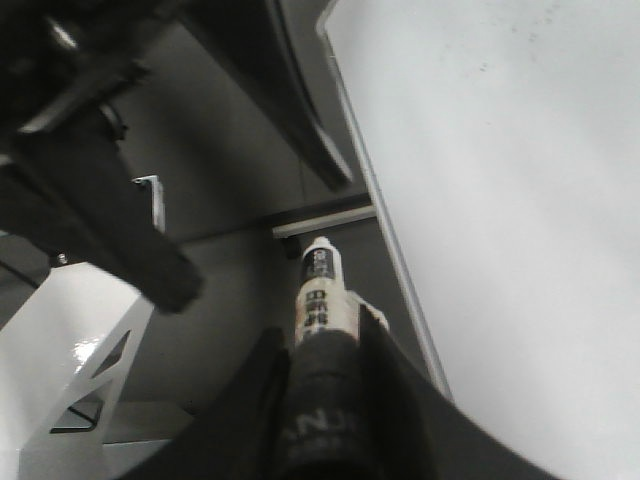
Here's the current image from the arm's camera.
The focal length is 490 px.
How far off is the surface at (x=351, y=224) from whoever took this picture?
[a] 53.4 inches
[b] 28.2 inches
a
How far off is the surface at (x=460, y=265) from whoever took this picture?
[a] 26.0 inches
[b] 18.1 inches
b
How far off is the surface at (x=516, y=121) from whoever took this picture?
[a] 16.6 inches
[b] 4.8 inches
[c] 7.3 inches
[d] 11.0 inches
a
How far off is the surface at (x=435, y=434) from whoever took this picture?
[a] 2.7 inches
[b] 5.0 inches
a
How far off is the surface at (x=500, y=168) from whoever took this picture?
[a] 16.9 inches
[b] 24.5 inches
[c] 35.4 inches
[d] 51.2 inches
a
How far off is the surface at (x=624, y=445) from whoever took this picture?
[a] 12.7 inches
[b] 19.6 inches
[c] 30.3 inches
a
